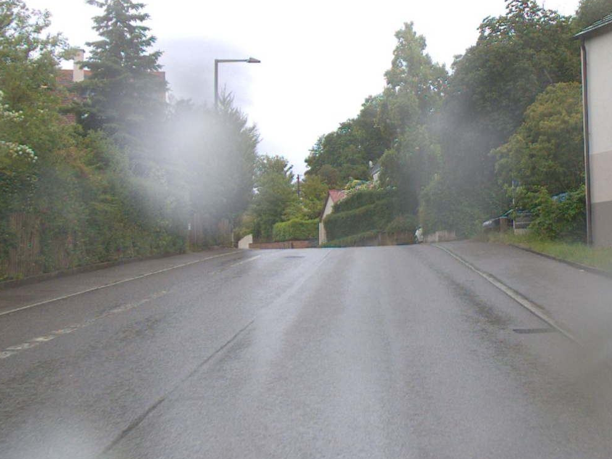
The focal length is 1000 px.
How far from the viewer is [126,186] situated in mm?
27277

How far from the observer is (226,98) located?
42.3 m

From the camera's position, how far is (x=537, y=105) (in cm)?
3586

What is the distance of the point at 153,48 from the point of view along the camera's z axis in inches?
1341

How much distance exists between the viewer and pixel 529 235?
33.0m

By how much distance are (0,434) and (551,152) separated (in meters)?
30.5

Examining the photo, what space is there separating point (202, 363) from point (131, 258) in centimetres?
1851

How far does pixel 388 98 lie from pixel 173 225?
44.1 meters

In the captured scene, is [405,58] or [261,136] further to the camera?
[405,58]

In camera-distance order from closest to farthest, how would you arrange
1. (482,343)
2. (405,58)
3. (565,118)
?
(482,343) → (565,118) → (405,58)

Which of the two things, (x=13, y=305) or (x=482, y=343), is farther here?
(x=13, y=305)

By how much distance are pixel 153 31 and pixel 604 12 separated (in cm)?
1524

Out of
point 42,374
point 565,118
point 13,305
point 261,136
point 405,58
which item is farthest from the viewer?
point 405,58

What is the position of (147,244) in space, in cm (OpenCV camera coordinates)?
(-455, 41, 2953)

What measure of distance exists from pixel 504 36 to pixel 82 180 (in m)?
22.9

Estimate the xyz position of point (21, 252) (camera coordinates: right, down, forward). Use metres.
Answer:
(-5.40, 0.41, 19.84)

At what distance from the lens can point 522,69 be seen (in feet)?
131

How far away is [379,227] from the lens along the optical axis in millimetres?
76597

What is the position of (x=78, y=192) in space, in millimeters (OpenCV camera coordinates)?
(-5058, -799, 23023)

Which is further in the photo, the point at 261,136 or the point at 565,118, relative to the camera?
the point at 261,136

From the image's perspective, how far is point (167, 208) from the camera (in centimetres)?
3173

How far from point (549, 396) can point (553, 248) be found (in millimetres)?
17931

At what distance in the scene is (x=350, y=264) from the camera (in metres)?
26.4
